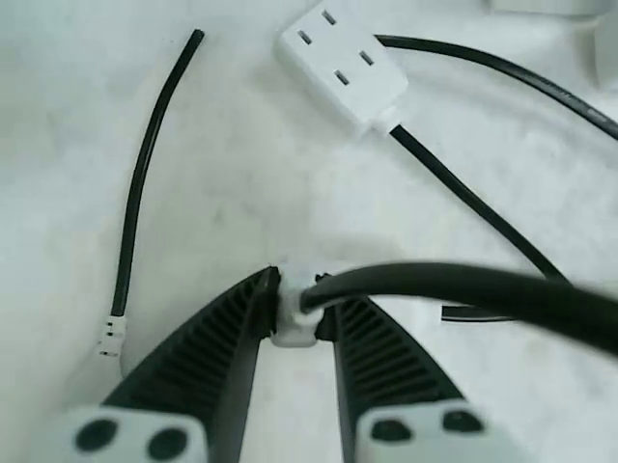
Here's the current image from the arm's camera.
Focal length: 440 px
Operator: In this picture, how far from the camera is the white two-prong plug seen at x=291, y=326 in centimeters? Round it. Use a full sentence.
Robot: The distance from the camera to the white two-prong plug seen at x=291, y=326 is 12 cm.
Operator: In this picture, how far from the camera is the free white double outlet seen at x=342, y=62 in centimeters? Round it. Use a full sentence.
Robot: The distance from the camera to the free white double outlet seen at x=342, y=62 is 17 cm.
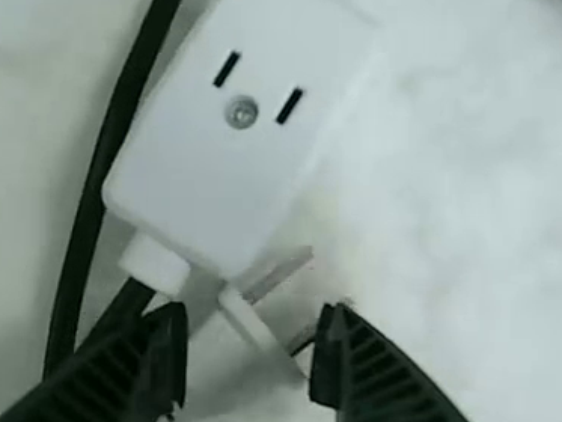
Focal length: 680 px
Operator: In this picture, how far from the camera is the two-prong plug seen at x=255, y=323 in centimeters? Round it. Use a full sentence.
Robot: The distance from the camera to the two-prong plug seen at x=255, y=323 is 13 cm.
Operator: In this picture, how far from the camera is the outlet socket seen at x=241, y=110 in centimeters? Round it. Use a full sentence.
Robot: The distance from the camera to the outlet socket seen at x=241, y=110 is 12 cm.
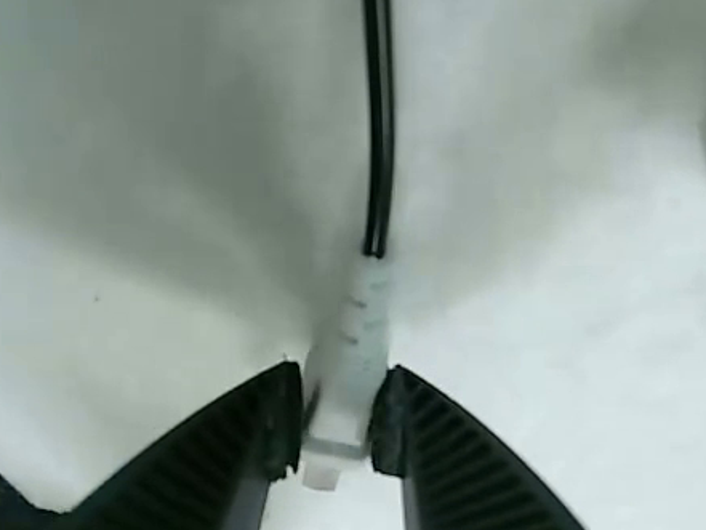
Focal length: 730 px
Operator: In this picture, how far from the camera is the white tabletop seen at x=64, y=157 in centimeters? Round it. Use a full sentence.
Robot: The distance from the camera to the white tabletop seen at x=64, y=157 is 12 cm.
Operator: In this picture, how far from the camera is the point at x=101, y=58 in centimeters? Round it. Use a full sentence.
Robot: The distance from the camera to the point at x=101, y=58 is 10 cm.
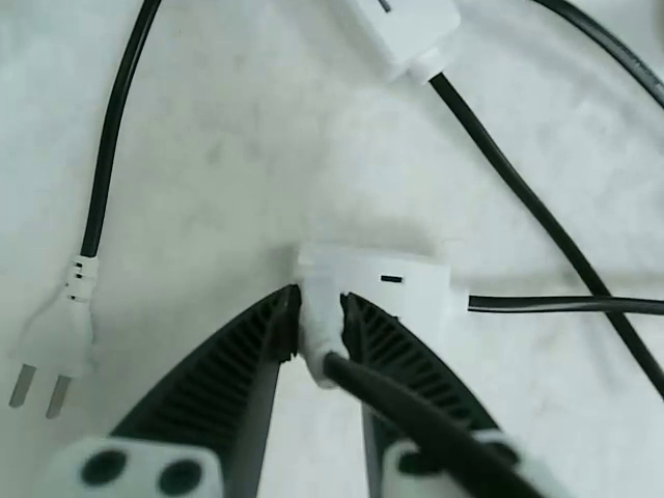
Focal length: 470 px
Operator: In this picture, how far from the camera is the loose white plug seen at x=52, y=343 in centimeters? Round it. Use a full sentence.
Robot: The distance from the camera to the loose white plug seen at x=52, y=343 is 17 cm.
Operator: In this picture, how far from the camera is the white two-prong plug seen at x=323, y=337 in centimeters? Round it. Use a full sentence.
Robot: The distance from the camera to the white two-prong plug seen at x=323, y=337 is 12 cm.
